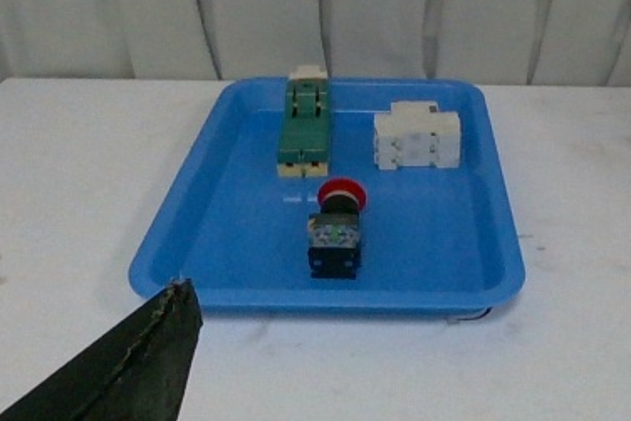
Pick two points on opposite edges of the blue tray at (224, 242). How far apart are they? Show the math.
Actual size ≈ 26.2 cm
Edge pixels: (169, 190), (508, 202)
Size in the image = sqrt((508 - 169)^2 + (202 - 190)^2) = 339 px
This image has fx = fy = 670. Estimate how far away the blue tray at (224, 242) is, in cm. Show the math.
Depth = focal length * actual size / size in the image = 670 * 26.2 / 339 = 51.8 cm
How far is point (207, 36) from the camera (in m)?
0.71
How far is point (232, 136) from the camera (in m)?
0.65
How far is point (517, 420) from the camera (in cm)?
38.0
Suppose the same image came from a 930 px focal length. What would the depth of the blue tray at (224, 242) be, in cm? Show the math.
Depth = focal length * actual size / size in the image = 930 * 26.2 / 339 = 71.9 cm
